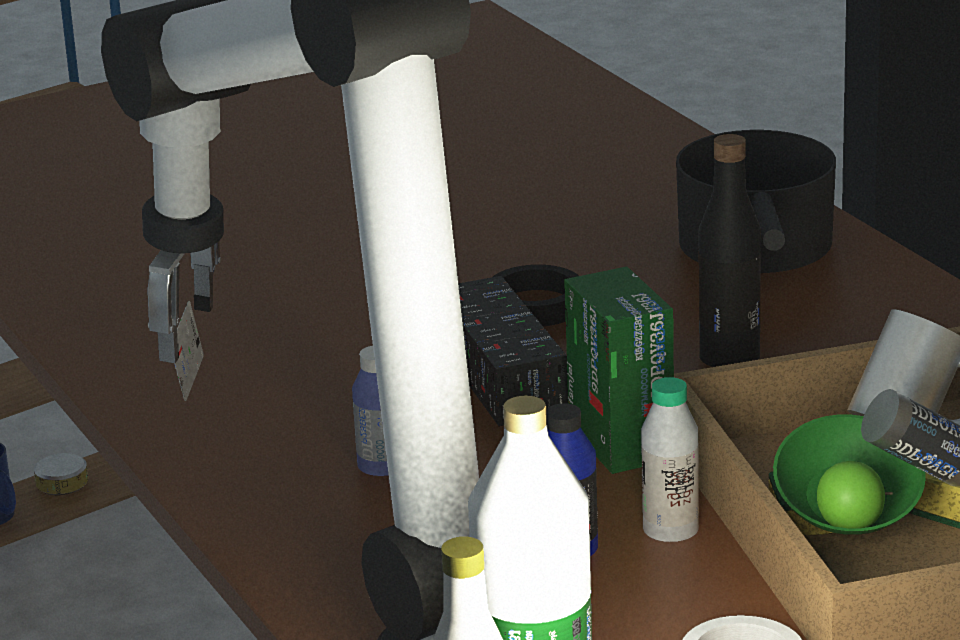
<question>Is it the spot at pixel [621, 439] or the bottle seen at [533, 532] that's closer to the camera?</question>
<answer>bottle seen at [533, 532]</answer>
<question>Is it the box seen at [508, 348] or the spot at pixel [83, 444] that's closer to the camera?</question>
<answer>box seen at [508, 348]</answer>
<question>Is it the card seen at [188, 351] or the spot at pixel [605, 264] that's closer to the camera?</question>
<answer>card seen at [188, 351]</answer>
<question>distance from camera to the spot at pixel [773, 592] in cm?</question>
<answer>227</answer>
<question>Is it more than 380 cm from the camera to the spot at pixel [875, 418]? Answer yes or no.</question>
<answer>No</answer>
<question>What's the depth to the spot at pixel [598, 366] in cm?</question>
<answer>244</answer>
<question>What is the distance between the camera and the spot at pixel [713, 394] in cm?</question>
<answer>248</answer>
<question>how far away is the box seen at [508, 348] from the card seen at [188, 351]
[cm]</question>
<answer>32</answer>
